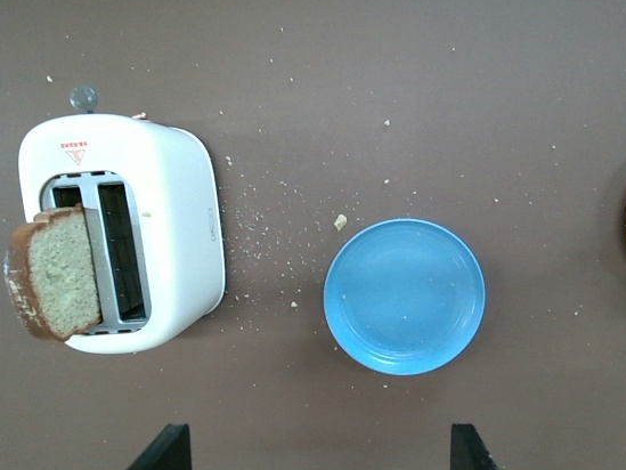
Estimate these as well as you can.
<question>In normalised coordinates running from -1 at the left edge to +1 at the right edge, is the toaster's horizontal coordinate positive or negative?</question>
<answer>negative</answer>
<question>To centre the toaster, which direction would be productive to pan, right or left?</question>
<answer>left</answer>
